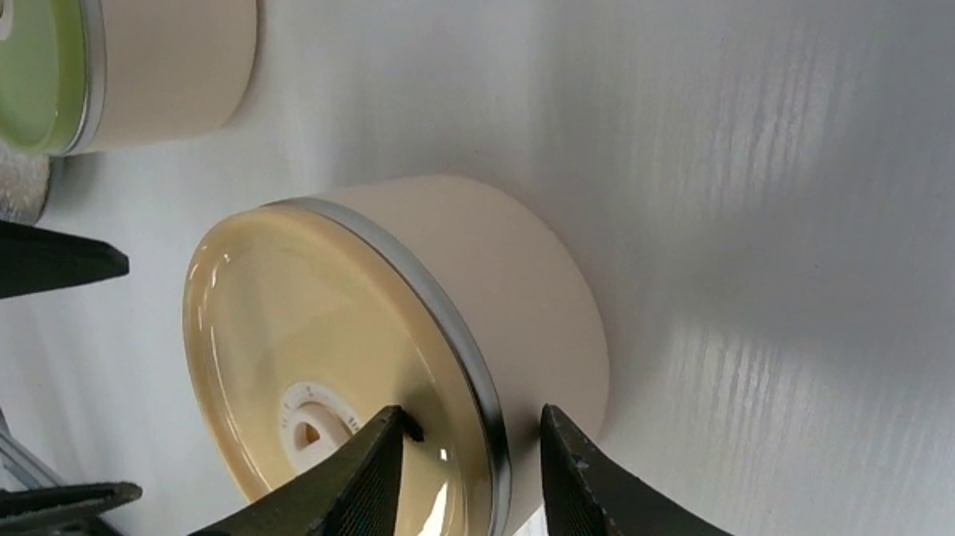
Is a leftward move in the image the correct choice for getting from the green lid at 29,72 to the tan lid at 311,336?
no
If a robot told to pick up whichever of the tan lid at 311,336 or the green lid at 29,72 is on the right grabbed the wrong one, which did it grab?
the green lid
